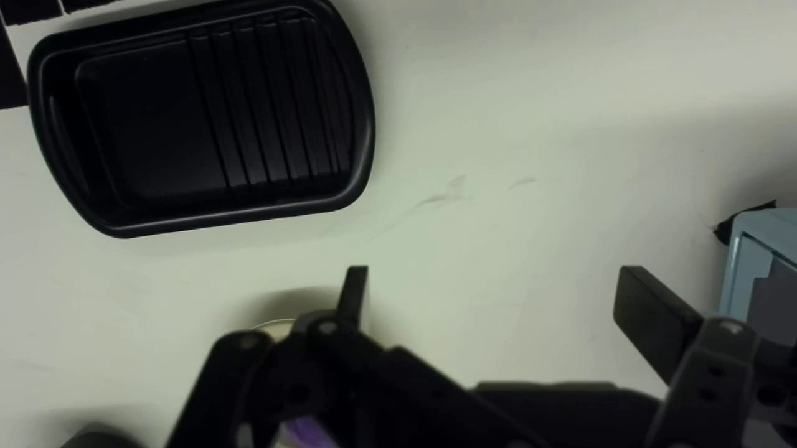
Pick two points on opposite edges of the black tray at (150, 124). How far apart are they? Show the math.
Physical size ≈ 25.5 cm
Opposite edges: (36, 137), (371, 93)
Apparent size = sqrt((371 - 36)^2 + (137 - 93)^2) = 338 px
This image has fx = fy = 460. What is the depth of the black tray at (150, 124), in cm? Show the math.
Depth = focal length * physical size / apparent size = 460 * 25.5 / 338 = 34.7 cm
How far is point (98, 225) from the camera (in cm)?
36.6
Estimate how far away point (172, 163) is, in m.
0.367
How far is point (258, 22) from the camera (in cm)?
32.4
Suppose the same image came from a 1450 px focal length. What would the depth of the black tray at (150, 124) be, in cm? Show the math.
Depth = focal length * physical size / apparent size = 1450 * 25.5 / 338 = 109.4 cm
